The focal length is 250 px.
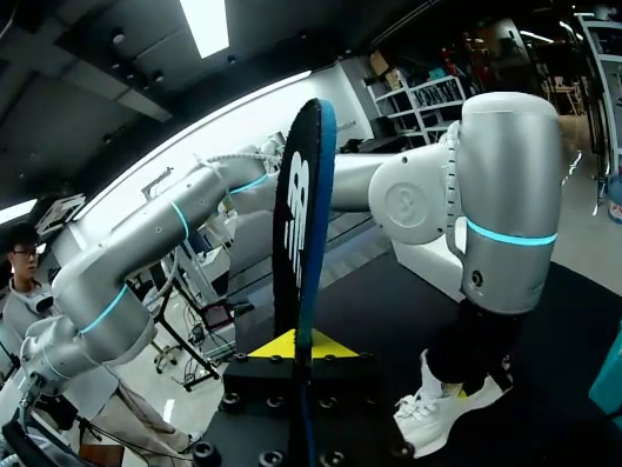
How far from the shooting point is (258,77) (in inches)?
158.16

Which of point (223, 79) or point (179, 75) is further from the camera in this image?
point (223, 79)

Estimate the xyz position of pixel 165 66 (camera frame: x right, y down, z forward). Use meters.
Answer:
(-2.153, -2.530, 2.588)

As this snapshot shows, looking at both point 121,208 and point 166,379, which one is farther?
point 121,208

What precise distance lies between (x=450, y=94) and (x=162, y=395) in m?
4.929

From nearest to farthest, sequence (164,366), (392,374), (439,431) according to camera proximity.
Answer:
(439,431) < (392,374) < (164,366)

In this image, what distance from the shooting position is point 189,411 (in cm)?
143.5

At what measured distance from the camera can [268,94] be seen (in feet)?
13.848

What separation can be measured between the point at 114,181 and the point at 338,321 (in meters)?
5.140

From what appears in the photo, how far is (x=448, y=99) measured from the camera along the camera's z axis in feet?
8.920

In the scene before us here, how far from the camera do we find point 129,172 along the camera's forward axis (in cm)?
379.3

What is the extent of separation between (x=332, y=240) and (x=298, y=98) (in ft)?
13.399

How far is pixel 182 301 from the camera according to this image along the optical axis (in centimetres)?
341.3

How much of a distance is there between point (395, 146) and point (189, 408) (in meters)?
4.023

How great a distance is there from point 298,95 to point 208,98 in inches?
68.61

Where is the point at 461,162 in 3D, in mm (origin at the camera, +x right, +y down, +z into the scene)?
(135, -64, 186)

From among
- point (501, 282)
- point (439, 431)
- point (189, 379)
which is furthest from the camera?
point (189, 379)

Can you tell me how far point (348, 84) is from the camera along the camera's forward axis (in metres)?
4.381

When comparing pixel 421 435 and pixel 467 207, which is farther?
pixel 421 435

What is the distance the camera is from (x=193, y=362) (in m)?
2.011

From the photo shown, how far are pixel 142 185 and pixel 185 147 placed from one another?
1150 mm

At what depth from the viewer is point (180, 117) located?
3.897 metres

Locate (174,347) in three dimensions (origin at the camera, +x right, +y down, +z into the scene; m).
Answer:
(-1.533, 1.279, 2.262)
